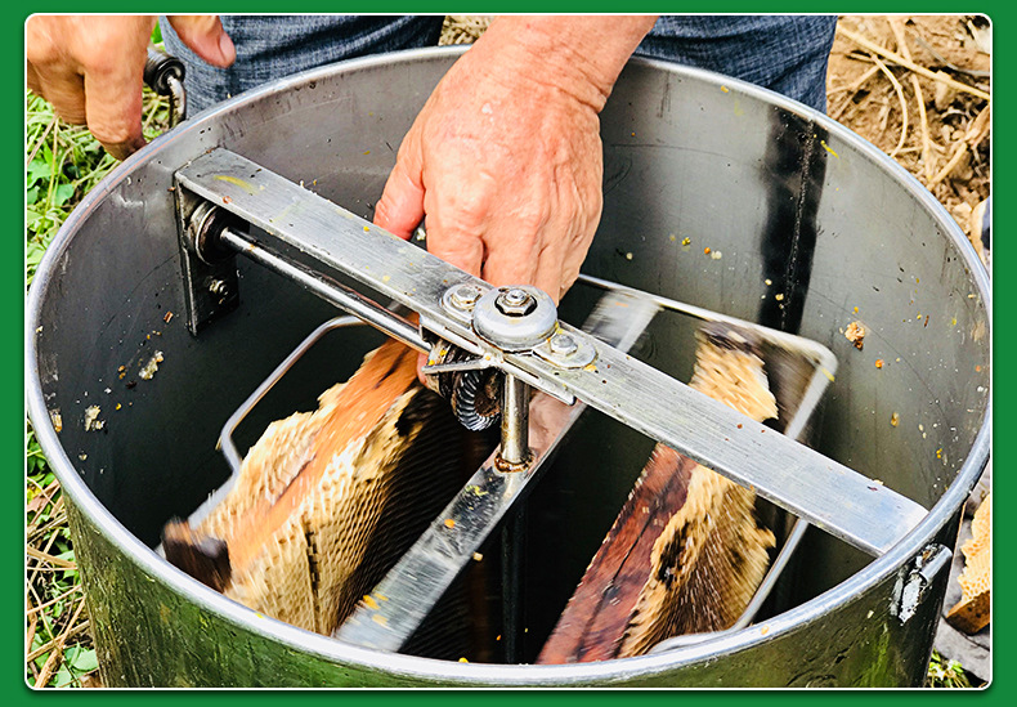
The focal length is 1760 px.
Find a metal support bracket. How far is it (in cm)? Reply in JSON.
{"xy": [588, 385], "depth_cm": 73.0}
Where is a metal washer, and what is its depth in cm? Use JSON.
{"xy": [515, 325], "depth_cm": 73.8}
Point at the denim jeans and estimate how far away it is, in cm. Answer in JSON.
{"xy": [362, 36], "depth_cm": 95.1}
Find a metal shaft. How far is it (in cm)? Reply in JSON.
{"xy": [515, 423], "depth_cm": 78.8}
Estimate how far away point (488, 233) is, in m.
0.81
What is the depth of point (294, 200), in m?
0.82
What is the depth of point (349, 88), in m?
0.89
